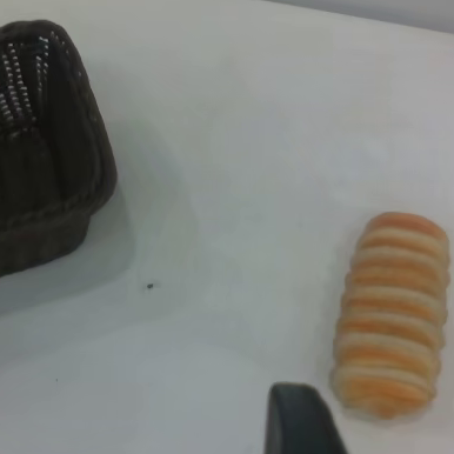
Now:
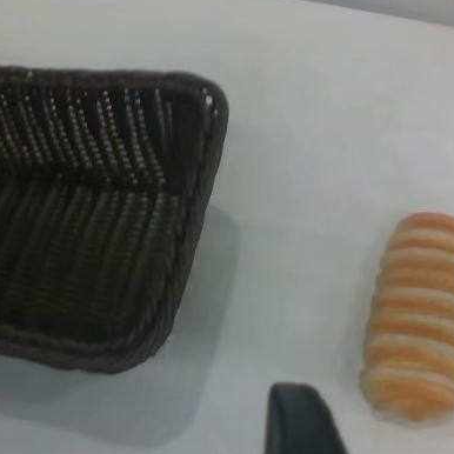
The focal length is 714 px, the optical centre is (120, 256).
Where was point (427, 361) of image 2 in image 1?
[396, 359]
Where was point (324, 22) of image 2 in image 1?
[293, 24]
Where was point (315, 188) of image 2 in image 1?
[286, 189]
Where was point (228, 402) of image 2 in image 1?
[201, 403]
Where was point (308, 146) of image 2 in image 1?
[279, 147]
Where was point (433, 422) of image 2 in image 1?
[403, 420]
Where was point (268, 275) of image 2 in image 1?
[240, 276]
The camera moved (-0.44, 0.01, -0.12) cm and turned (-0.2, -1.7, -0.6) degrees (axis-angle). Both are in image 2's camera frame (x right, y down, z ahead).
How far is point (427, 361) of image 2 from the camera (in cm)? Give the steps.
Same point in image 1: (396, 359)
Lens distortion: small
Corrected for the turn = (396, 359) rotated by (0.2, 1.7, 0.6) degrees = (419, 361)
Parallax in x = 419 - 427 = -8 px, too small to triangulate
Depth ≈ 42.4 cm
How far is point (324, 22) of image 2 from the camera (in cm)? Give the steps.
Same point in image 1: (293, 24)
Lens distortion: small
Corrected for the turn = (293, 24) rotated by (0.2, 1.7, 0.6) degrees = (318, 21)
Parallax in x = 318 - 324 = -6 px, too small to triangulate
Depth ≈ 65.2 cm
